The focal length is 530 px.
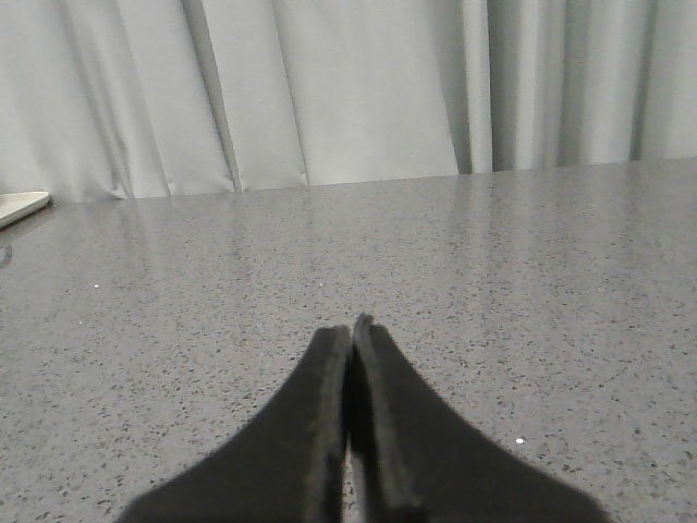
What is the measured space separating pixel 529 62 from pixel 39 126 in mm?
606

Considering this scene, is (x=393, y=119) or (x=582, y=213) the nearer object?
(x=582, y=213)

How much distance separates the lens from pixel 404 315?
0.345m

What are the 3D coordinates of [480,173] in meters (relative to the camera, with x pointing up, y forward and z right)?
(0.082, 0.687, 0.169)

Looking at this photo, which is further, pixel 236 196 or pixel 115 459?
pixel 236 196

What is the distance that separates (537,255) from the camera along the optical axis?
0.421 meters

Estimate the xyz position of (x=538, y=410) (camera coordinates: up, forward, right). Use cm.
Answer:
(-8.0, 24.9, 8.8)

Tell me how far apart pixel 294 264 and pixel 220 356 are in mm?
142

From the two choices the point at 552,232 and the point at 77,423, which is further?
the point at 552,232

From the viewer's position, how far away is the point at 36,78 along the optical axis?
0.647m

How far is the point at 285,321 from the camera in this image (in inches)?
13.83

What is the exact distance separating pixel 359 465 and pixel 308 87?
61.1 centimetres

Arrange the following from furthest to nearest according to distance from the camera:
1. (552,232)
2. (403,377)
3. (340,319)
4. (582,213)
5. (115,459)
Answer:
(582,213), (552,232), (340,319), (115,459), (403,377)

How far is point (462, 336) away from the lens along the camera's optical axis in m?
0.316

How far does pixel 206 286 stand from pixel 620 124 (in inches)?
21.11

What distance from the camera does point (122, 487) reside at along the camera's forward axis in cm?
22.6

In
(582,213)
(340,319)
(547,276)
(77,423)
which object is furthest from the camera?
(582,213)

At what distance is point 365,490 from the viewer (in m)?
0.089

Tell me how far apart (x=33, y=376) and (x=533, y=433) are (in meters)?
0.279

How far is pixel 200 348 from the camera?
32.9 centimetres

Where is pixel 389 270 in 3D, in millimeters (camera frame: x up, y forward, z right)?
(-26, 416, 31)

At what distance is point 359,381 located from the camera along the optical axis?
0.339 feet

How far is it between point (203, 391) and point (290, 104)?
17.63 inches
